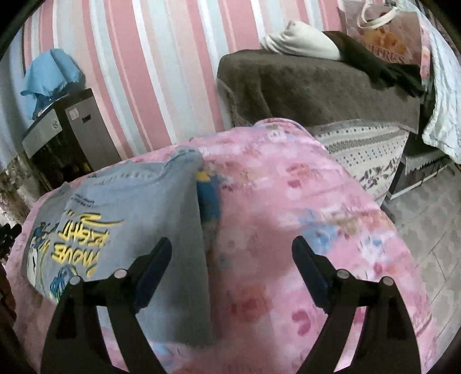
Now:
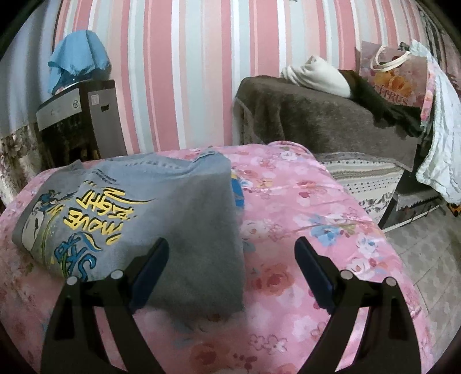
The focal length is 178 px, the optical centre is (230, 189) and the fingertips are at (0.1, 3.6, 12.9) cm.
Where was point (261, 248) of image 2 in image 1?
[238, 265]
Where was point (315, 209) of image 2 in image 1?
[308, 201]
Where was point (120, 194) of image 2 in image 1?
[96, 219]
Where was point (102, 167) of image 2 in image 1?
[79, 191]
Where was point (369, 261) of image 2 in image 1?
[373, 267]
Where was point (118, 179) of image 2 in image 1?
[95, 199]
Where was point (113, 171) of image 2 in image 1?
[90, 193]
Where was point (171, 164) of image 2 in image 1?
[144, 173]
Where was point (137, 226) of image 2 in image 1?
[112, 252]
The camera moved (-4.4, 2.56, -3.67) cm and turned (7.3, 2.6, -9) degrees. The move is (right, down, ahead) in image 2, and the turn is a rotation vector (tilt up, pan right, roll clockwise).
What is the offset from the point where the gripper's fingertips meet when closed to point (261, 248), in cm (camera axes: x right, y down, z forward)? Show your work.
Match in image 1: (238, 265)
Lens distortion: small
Corrected for the turn = (238, 265) rotated by (-7.3, -2.6, 9) degrees = (216, 293)
Parallax in x = 216 - 261 = -45 px
Pixels from centre = 216 - 230 = -14 px
Depth = (focal length * move right - pixels from centre * move ahead) / parallax = (178 * (-4.4) - (-14) * (-3.67)) / (-45) = (-783.2 - 51.38) / (-45) = -834.58 / (-45) = 18.5 cm
Right of the camera: about 3.4 cm
Down from the camera: about 6.5 cm
Offset = (right, down, depth) - fingertips = (3.4, 6.5, 18.5) - (0.1, 3.6, 12.9) = (3.3, 2.9, 5.6) cm
Would the fingertips close on that exact spot? no
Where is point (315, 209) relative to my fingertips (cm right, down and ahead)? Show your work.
Match in image 1: (308, 201)
Lens distortion: small
Corrected for the turn = (308, 201) rotated by (-7.3, -2.6, 9) degrees = (295, 235)
Parallax in y = 235 - 209 = 26 px
Pixels from centre = 235 - 189 = 46 px
Depth = (focal length * move down - pixels from centre * move ahead) / parallax = (178 * 2.56 - 46 * (-3.67)) / 26 = (455.68 - (-168.82)) / 26 = 624.5 / 26 = 24.0 cm
Right of the camera: about 12.5 cm
Down from the camera: about 2.9 cm
Offset = (right, down, depth) - fingertips = (12.5, 2.9, 24.0) - (0.1, 3.6, 12.9) = (12.4, -0.7, 11.1) cm
Would the fingertips close on that exact spot? no
